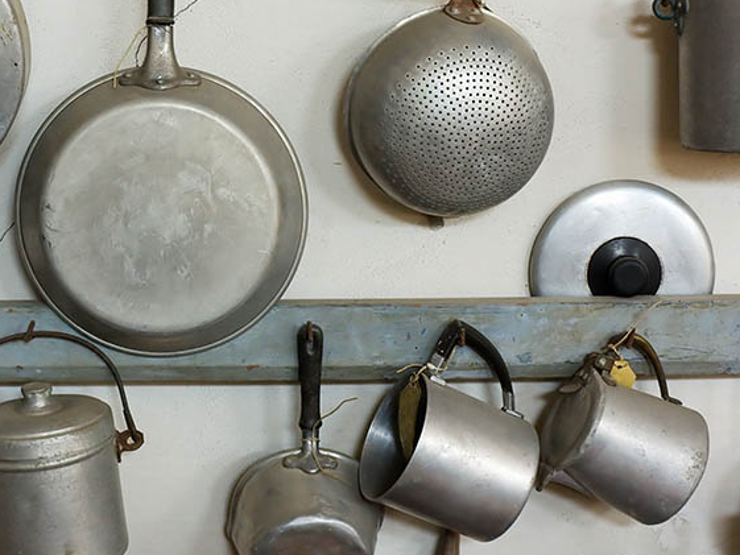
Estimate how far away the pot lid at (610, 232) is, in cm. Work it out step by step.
Opposite edges: (528, 258), (714, 258)
True span ≈ 19.7 cm
Span in pixels = 714 - 528 = 186 px
Focal length ≈ 1180 px
Depth = focal length · true span / span in pixels = 1180 · 19.7 / 186 = 125.0 cm
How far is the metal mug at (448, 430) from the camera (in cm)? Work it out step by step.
Opposite edges: (484, 335), (413, 518)
True span ≈ 18.9 cm
Span in pixels = √((484 - 413)² + (518 - 335)²) = 196 px
Depth = focal length · true span / span in pixels = 1180 · 18.9 / 196 = 113.8 cm
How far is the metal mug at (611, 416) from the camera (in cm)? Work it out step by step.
Opposite edges: (633, 328), (633, 520)
True span ≈ 18.9 cm
Span in pixels = 520 - 328 = 192 px
Depth = focal length · true span / span in pixels = 1180 · 18.9 / 192 = 116.2 cm
